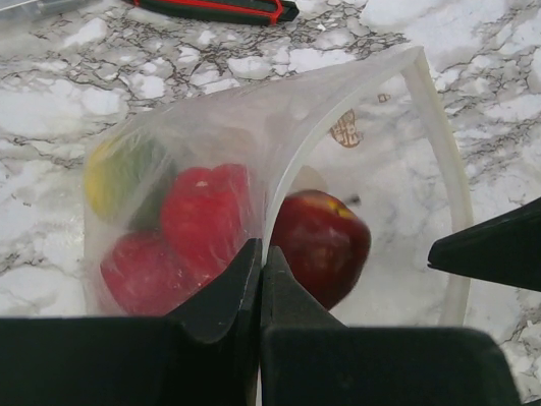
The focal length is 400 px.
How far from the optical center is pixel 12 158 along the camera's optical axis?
1.091 feet

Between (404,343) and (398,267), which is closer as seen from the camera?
(404,343)

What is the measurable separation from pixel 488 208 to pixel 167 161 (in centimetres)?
31.2

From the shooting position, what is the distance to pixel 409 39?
399 millimetres

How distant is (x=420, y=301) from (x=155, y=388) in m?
0.375

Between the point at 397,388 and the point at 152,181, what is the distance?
286 millimetres

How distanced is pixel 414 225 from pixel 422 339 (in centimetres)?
37.0

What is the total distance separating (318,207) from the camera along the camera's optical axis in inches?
8.97

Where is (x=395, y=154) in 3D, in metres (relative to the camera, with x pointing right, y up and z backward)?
(0.121, 0.047, -0.384)

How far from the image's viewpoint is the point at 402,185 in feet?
1.251

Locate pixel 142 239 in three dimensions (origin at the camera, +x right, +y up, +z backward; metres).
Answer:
(-0.090, -0.026, -0.281)

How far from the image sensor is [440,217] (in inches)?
15.11

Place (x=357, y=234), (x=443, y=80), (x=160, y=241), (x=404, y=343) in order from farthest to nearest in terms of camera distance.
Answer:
(x=443, y=80)
(x=160, y=241)
(x=357, y=234)
(x=404, y=343)

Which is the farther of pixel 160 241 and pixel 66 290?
pixel 66 290

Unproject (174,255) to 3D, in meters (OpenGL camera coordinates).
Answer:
(-0.063, -0.035, -0.265)

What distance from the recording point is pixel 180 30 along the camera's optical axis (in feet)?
1.196

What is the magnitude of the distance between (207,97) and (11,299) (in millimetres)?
231

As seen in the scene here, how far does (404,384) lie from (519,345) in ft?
1.452

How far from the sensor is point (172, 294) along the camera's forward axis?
0.263 meters

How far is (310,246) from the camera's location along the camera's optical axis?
0.218 metres

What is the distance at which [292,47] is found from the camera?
1.244ft

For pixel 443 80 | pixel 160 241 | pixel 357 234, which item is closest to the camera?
pixel 357 234

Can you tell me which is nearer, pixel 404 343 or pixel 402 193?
pixel 404 343
